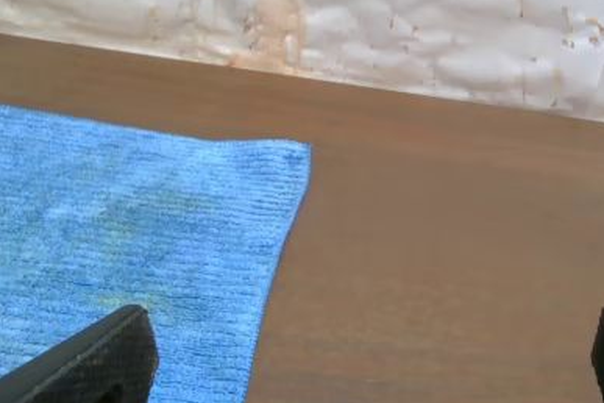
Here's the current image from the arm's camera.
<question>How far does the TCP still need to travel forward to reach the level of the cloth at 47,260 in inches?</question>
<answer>6.3 inches or so.</answer>
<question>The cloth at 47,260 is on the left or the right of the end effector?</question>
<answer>Left for the cloth at 47,260.</answer>
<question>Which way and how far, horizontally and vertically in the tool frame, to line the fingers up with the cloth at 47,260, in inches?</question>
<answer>Move 8.0 inches left and 4.8 inches down.</answer>
